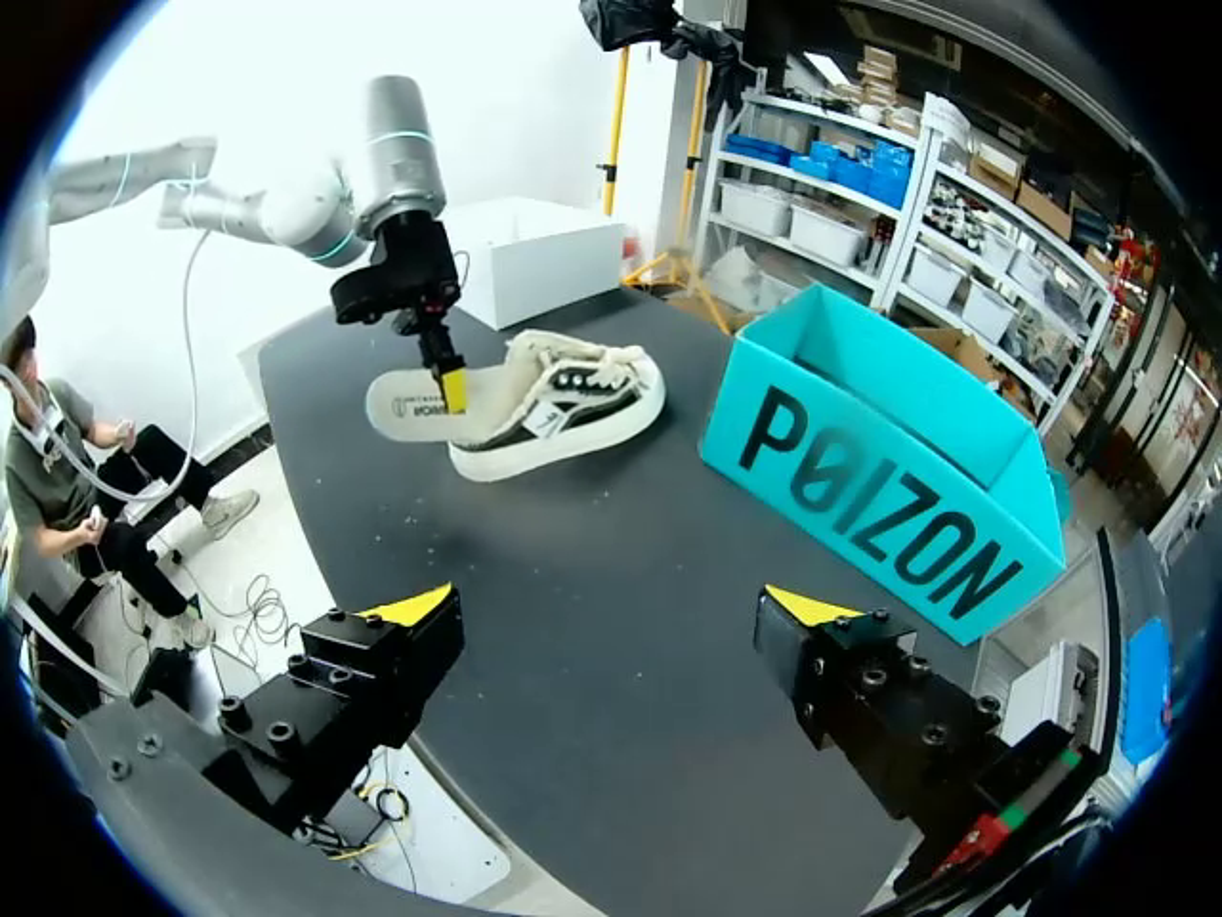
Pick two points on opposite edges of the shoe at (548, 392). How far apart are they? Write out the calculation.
True size ≈ 14.1 cm
Opposite edges: (530, 330), (568, 456)
Size in pixels = √((568 - 530)² + (456 - 330)²) = 132 px
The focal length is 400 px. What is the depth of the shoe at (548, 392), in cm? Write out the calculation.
Distance from the camera = focal length · true size / size in pixels = 400 · 14.1 / 132 = 42.7 cm
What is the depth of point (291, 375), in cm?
50.2
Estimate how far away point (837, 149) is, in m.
1.437
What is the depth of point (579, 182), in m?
1.766
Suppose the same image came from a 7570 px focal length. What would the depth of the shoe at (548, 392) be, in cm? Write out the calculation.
Distance from the camera = focal length · true size / size in pixels = 7570 · 14.1 / 132 = 808.6 cm
